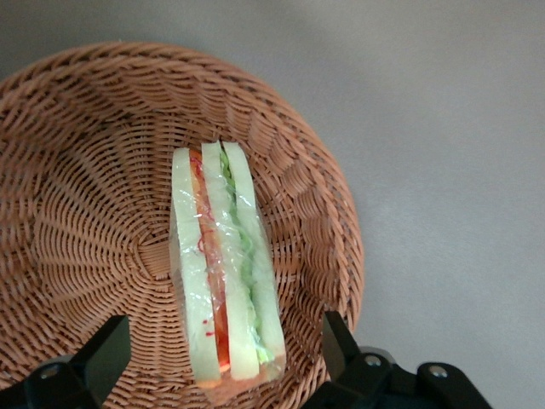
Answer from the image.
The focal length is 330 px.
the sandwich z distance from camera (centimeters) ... 16
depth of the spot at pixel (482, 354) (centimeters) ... 28
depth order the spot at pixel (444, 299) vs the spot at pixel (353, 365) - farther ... spot at pixel (444, 299)
